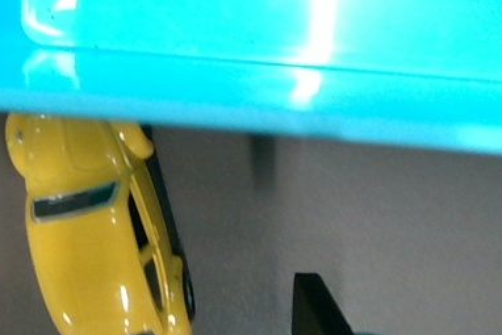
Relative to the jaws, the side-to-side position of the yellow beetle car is 1.1 cm to the left.
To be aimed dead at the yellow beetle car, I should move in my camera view up.
